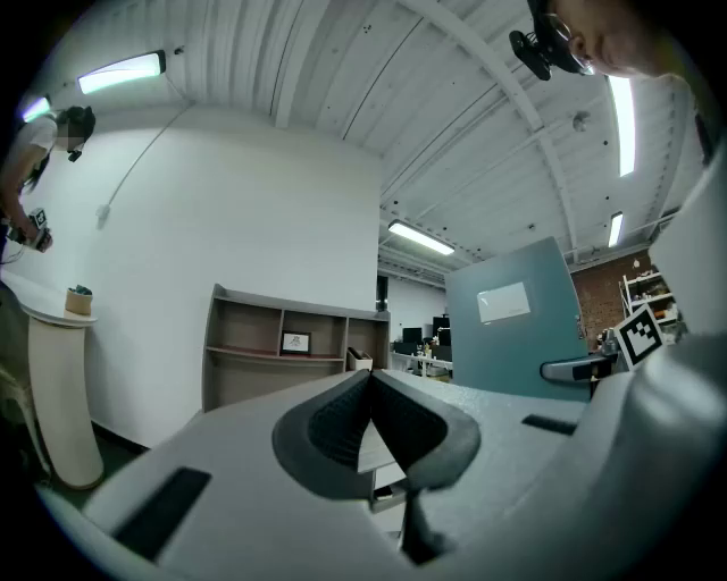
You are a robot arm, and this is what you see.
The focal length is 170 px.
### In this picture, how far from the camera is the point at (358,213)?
approximately 1163 mm

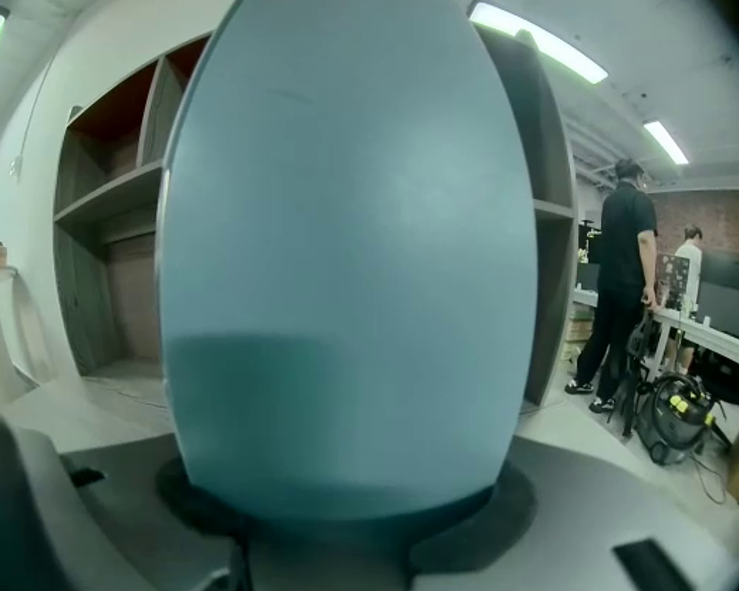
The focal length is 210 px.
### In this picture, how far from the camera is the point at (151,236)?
approximately 285 mm

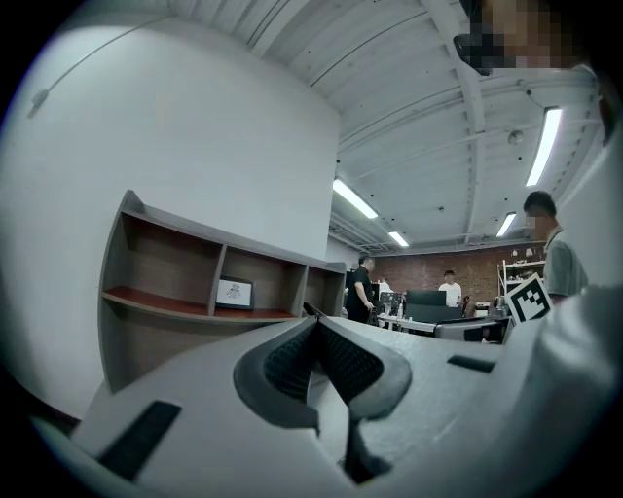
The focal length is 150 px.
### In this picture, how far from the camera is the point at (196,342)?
approximately 368 mm

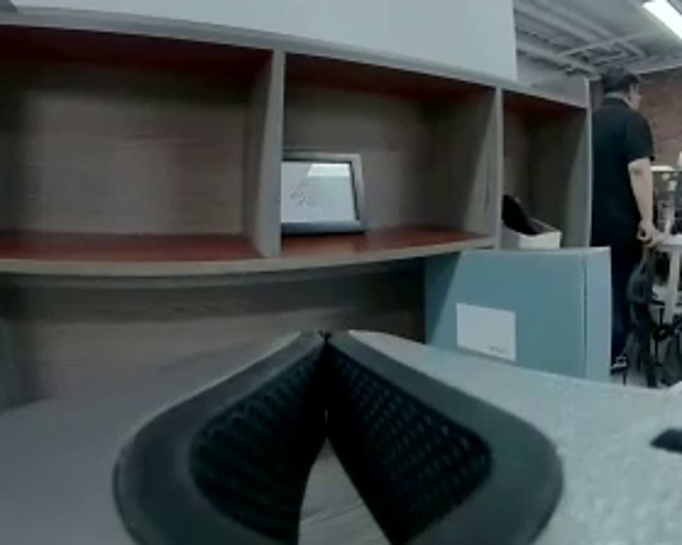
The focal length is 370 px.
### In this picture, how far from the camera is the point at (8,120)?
approximately 296 mm

